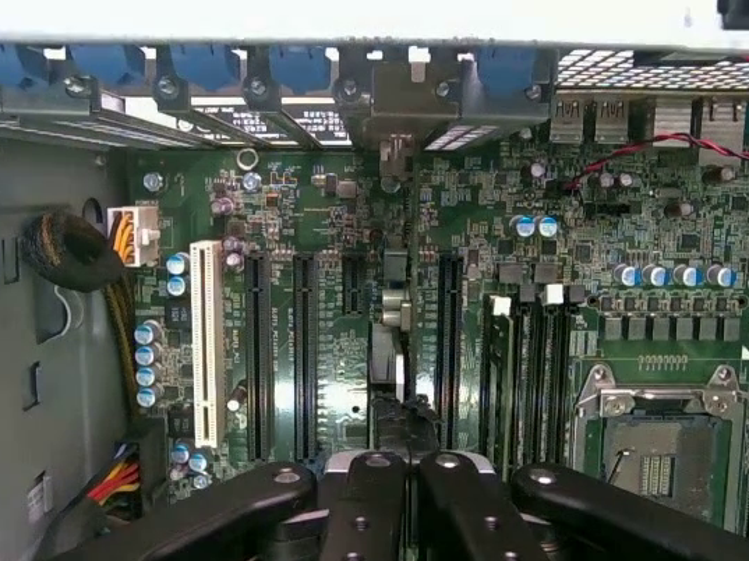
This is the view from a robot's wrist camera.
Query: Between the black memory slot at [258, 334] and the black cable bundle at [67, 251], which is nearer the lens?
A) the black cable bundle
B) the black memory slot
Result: A) the black cable bundle
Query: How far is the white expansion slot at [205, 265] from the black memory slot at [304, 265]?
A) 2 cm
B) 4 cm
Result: B) 4 cm
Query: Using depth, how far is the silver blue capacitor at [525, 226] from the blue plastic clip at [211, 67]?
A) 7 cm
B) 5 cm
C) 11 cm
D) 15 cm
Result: D) 15 cm
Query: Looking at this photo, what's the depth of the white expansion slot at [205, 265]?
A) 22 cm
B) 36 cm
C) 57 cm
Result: A) 22 cm
